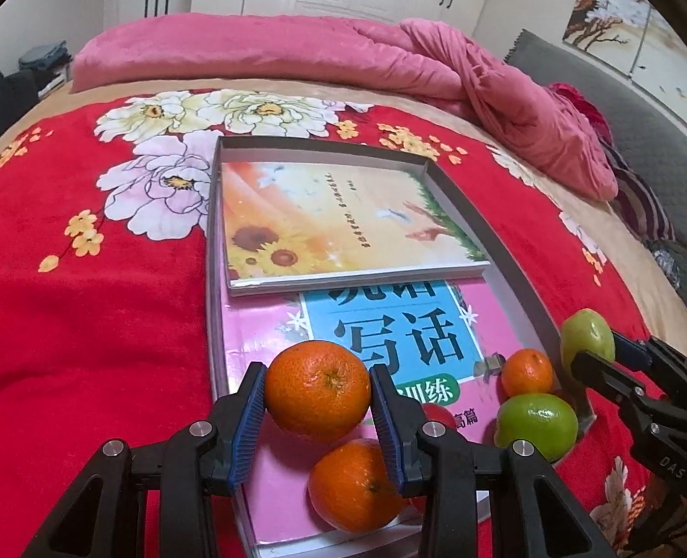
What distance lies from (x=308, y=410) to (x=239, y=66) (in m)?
0.596

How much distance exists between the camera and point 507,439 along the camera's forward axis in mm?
126

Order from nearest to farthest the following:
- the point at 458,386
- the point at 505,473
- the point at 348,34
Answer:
the point at 505,473 < the point at 458,386 < the point at 348,34

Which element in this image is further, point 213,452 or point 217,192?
point 217,192

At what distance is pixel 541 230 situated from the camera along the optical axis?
32.3 cm

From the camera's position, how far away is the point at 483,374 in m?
0.177

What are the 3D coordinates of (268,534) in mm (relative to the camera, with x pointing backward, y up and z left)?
(-91, -107, 29)

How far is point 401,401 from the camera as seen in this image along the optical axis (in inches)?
3.58

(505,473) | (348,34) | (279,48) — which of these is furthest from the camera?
(348,34)

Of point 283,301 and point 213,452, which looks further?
point 283,301

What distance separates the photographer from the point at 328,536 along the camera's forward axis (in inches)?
3.98

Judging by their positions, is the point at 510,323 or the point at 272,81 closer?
the point at 510,323

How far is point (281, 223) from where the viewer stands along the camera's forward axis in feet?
0.659

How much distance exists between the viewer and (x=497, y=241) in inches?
9.41

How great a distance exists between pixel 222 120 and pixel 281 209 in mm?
179

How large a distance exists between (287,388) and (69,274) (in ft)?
0.506

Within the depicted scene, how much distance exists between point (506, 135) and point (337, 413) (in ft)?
2.288

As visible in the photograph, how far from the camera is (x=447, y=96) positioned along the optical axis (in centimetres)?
63.4

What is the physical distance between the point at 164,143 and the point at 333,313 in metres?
0.234

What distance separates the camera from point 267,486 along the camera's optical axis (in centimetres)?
10.6

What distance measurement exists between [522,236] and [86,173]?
0.448 metres

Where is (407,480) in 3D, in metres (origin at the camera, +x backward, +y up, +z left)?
(-0.062, -0.050, -0.017)

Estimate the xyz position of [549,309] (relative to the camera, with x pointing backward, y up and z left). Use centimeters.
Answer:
(-24.1, -2.6, -19.8)
